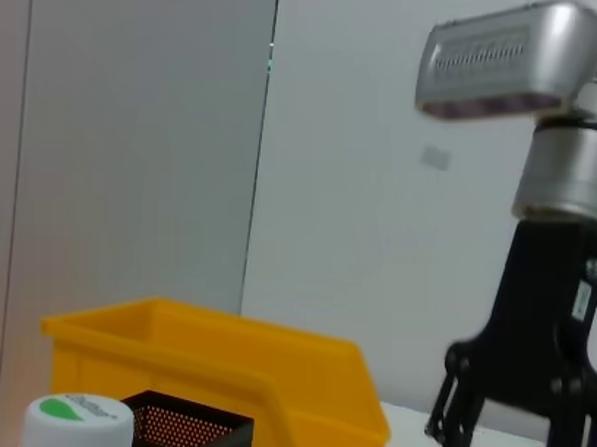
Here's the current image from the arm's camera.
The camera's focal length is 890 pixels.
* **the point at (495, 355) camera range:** 48.4 cm
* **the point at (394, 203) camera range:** 95.9 cm
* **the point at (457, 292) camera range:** 94.7 cm
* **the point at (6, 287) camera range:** 63.7 cm
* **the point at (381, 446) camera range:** 63.5 cm
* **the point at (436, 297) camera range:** 95.4 cm
